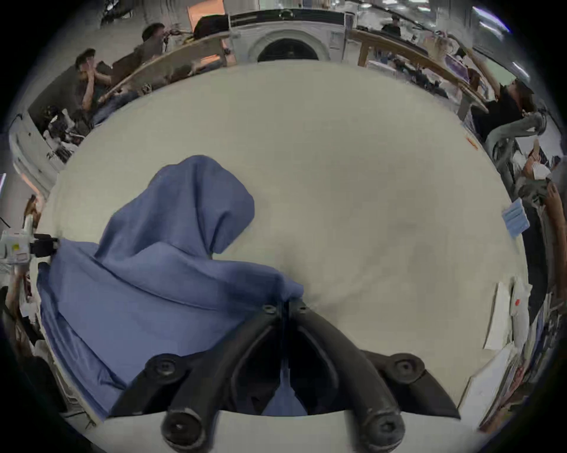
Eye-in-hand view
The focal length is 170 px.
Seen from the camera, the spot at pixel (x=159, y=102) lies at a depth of 31.5 cm.
